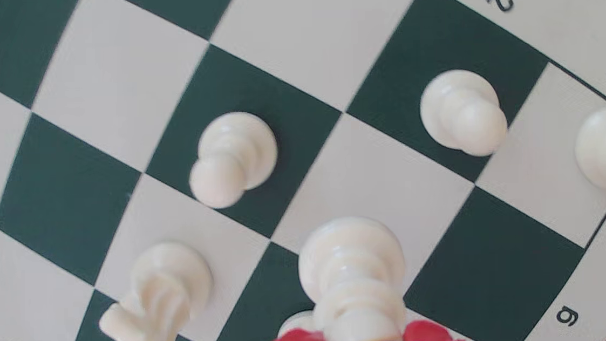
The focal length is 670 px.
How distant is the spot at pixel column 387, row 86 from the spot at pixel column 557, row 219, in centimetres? Estimated: 5.6 centimeters.
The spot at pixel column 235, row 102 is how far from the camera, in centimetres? Looks like 15.9 centimeters.
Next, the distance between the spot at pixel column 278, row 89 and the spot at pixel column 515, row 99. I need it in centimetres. Around 5.7 centimeters.
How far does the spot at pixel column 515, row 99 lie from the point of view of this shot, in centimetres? That's 15.5 centimeters.
